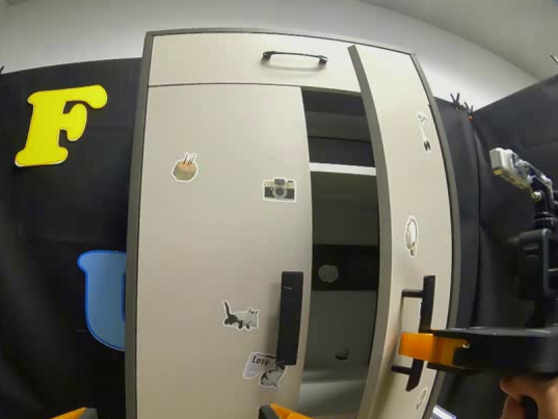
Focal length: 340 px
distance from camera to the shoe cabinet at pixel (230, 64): 548 mm.
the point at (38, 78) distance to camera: 863 mm.
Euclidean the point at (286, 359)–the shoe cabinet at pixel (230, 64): 550 mm.
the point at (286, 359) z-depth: 421 mm.
